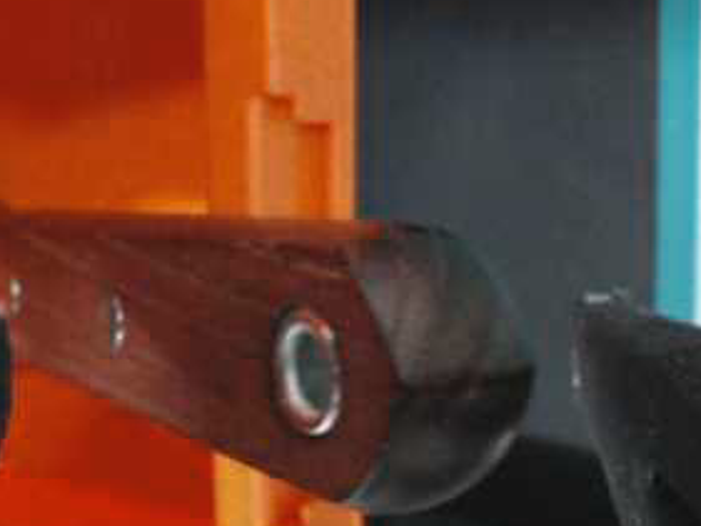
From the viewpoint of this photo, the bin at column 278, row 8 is 180 mm away.
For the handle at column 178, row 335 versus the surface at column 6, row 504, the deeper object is the surface at column 6, row 504.
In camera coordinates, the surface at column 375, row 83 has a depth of 380 mm.
